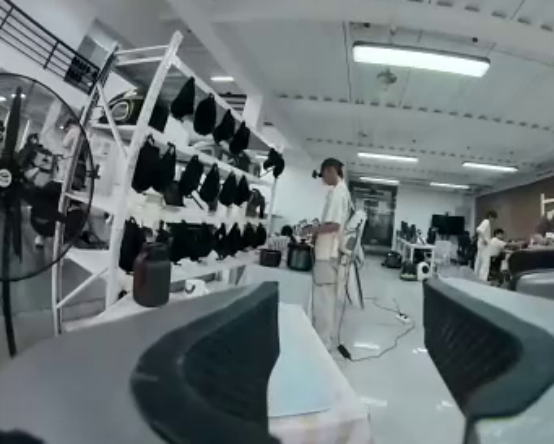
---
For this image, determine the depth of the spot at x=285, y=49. 2.38 metres.
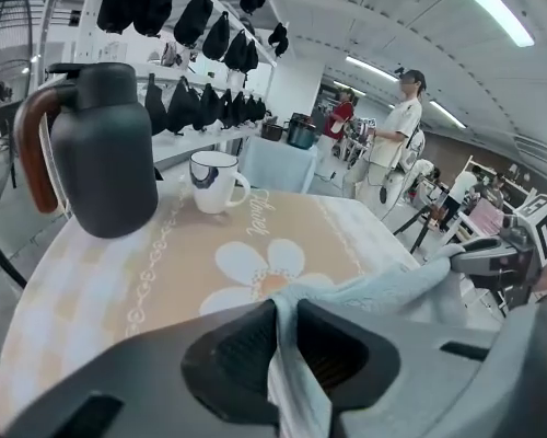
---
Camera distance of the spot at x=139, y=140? 0.17 metres.
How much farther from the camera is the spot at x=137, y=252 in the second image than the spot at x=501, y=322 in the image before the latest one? 0.14 metres.
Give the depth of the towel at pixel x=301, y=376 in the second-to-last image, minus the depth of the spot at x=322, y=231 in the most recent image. 0.30 metres.
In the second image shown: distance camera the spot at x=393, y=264 0.28 metres.
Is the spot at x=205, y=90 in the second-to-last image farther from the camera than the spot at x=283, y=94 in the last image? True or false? False.
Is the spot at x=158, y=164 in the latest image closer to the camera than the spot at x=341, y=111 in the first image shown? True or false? True.
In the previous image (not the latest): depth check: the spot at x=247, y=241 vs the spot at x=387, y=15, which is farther The spot at x=247, y=241.
